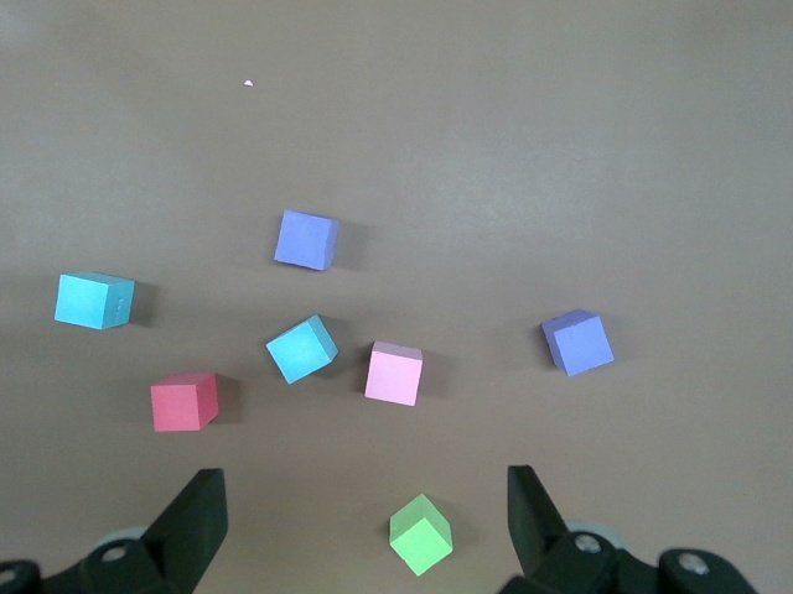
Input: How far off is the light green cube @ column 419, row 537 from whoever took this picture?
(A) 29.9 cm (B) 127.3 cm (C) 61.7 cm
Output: C
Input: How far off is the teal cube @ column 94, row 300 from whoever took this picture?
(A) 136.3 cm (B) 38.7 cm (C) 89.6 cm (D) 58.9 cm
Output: D
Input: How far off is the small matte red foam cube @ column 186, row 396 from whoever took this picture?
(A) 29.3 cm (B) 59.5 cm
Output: B
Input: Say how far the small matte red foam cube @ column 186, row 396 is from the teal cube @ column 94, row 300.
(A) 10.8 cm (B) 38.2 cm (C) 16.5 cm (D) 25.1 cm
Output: C
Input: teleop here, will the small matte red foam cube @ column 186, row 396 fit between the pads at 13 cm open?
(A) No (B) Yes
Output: B
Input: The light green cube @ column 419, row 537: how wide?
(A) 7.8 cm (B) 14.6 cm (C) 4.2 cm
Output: A
